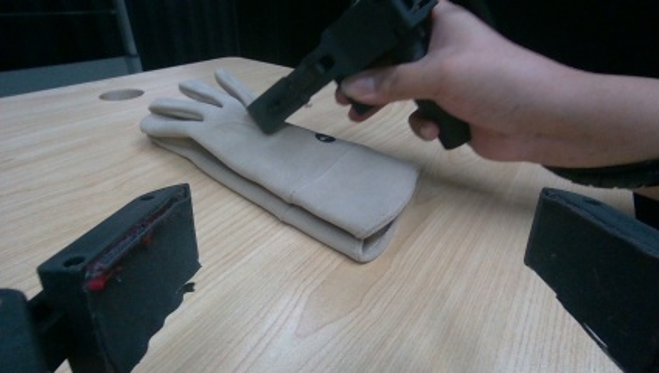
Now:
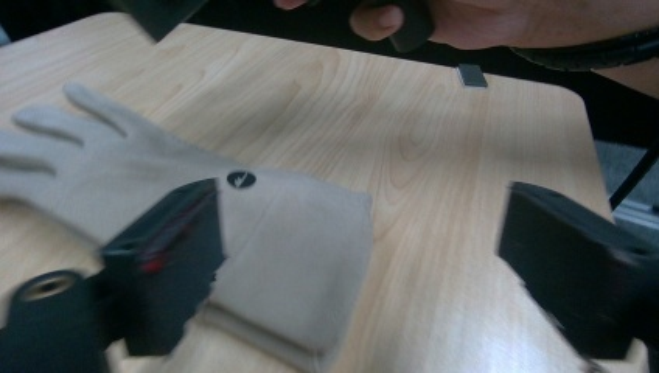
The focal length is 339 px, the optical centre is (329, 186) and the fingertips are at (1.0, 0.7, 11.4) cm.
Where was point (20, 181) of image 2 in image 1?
[178, 123]
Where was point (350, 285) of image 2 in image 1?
[394, 202]
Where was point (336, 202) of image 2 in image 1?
[392, 163]
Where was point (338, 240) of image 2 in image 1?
[389, 182]
